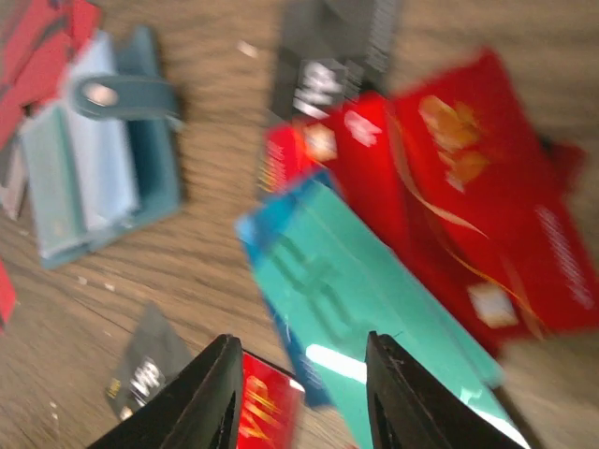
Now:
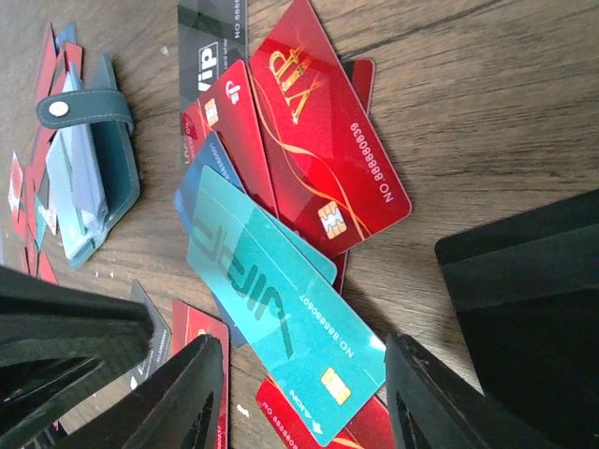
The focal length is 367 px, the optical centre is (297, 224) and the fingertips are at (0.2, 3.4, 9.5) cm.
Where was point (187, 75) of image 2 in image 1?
[286, 90]
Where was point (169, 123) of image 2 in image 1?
[243, 138]
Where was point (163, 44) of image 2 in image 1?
[247, 43]
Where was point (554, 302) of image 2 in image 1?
out of view
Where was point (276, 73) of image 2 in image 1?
[439, 128]
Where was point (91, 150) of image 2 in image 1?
[126, 147]
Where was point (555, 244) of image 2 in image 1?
out of view
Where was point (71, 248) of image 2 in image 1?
[52, 246]
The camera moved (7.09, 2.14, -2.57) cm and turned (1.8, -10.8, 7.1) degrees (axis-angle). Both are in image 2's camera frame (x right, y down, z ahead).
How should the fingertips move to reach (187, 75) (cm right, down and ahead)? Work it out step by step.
Same point in image 1: (286, 90)
Lens distortion: small
With the camera's turn undone = (286, 90) rotated by (-1.8, 10.8, -7.1) degrees = (339, 100)
Disparity in x = 339 - 187 = 152 px
Pixels from centre = 339 - 297 = 42 px
Depth = (focal length * move right - pixels from centre * move ahead) / disparity = (367 * 7.09 - 42 * (-2.57)) / 152 = (2602.03 - (-107.94)) / 152 = 2709.97 / 152 = 17.8 cm
Right of the camera = (x - centre x) * depth / focal length = (187 - 297) * 17.8 / 367 = -5.3 cm
Down from the camera = (y - centre y) * depth / focal length = (75 - 224) * 17.8 / 367 = -7.2 cm
Offset = (right, down, depth) - fingertips = (-5.3, -7.2, 17.8) - (0.2, 3.4, 9.5) = (-5.5, -10.6, 8.3) cm
Is that point where the fingertips would close? no
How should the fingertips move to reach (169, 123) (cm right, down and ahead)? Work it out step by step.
Same point in image 1: (243, 138)
Lens distortion: small
With the camera's turn undone = (243, 138) rotated by (-1.8, 10.8, -7.1) degrees = (303, 154)
Disparity in x = 303 - 169 = 134 px
Pixels from centre = 303 - 297 = 6 px
Depth = (focal length * move right - pixels from centre * move ahead) / disparity = (367 * 7.09 - 6 * (-2.57)) / 134 = (2602.03 - (-15.42)) / 134 = 2617.45 / 134 = 19.5 cm
Right of the camera = (x - centre x) * depth / focal length = (169 - 297) * 19.5 / 367 = -6.8 cm
Down from the camera = (y - centre y) * depth / focal length = (123 - 224) * 19.5 / 367 = -5.4 cm
Offset = (right, down, depth) - fingertips = (-6.8, -5.4, 19.5) - (0.2, 3.4, 9.5) = (-7.0, -8.8, 10.0) cm
Is that point where the fingertips would close? no
